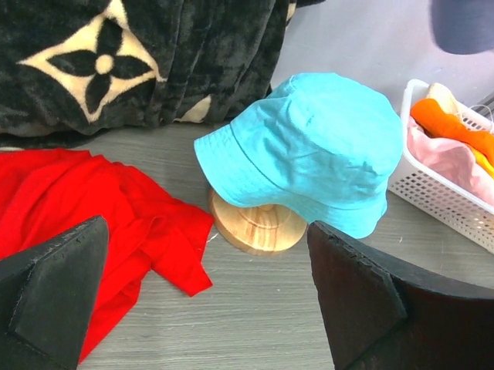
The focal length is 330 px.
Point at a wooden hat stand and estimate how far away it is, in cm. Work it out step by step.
Pixel: (265, 229)
Endpoints: (214, 217), (300, 238)
Size in the image = sqrt((300 - 214)^2 + (238 - 217)^2) = 89 px
Real size ≈ 12.8 cm
Depth = focal length * real size / size in the image = 330 * 12.8 / 89 = 47.5 cm
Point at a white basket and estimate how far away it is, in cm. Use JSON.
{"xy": [417, 184], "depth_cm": 56.0}
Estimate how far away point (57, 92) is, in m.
0.363
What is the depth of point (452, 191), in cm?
52.4
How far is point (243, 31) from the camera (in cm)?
40.2
